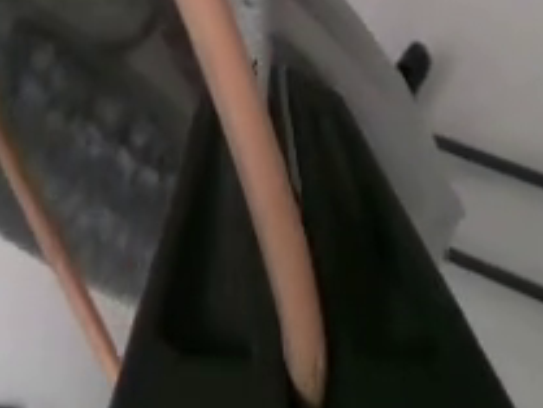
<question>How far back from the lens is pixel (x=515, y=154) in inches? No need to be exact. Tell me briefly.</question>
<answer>Measured from the camera, pixel (x=515, y=154) is 46 inches away.</answer>
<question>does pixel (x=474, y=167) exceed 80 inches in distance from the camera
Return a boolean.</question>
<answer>False</answer>
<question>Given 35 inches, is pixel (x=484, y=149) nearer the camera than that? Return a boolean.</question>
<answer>False</answer>
